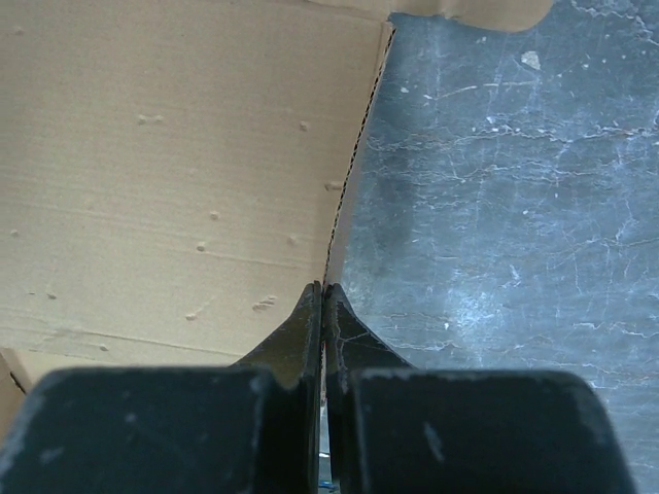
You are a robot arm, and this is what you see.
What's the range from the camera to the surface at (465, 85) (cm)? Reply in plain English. Estimated at 16.8 cm.
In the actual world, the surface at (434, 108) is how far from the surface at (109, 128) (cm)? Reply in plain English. ~14.1 cm
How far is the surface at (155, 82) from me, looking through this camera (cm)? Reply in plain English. The depth is 16.3 cm.
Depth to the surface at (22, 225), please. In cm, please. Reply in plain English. It's about 19.0 cm away.
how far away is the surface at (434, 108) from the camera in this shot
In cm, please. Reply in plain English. Depth: 17.5 cm.
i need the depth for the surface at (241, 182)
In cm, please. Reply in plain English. Depth: 17.7 cm.
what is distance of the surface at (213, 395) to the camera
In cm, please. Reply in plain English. The depth is 3.3 cm.
